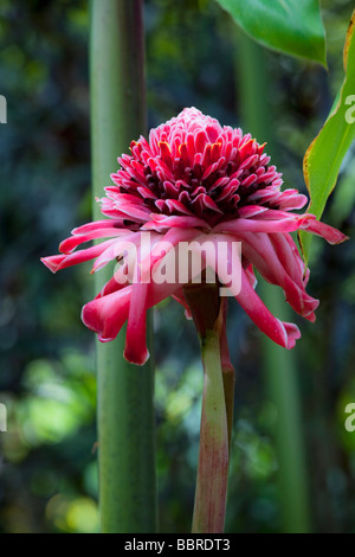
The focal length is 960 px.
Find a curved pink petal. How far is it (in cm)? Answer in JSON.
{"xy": [266, 317], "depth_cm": 42.8}
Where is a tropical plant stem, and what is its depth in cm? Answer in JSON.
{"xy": [211, 445], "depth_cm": 42.7}
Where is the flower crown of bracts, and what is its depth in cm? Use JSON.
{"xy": [198, 210], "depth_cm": 44.3}
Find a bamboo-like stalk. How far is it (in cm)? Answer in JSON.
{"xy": [275, 301], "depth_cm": 83.9}
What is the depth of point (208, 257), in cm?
42.8
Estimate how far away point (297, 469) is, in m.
0.902
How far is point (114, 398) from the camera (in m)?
0.525
